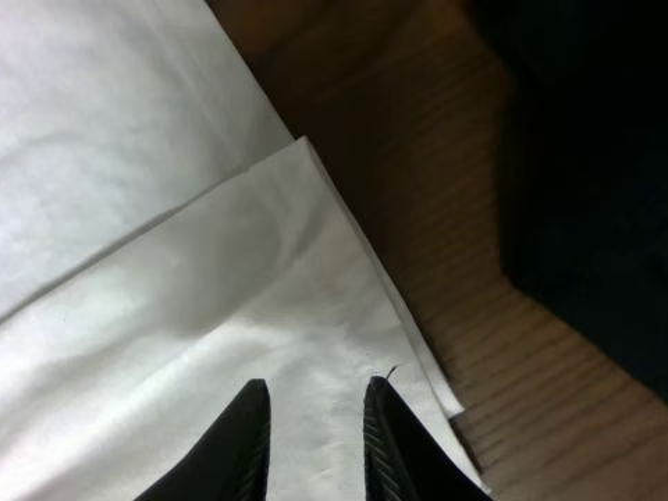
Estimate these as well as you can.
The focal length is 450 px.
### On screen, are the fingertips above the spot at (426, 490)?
yes

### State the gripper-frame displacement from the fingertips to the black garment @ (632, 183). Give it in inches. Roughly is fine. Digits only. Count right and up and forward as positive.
[3, 2, 1]

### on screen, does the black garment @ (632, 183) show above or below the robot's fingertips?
above

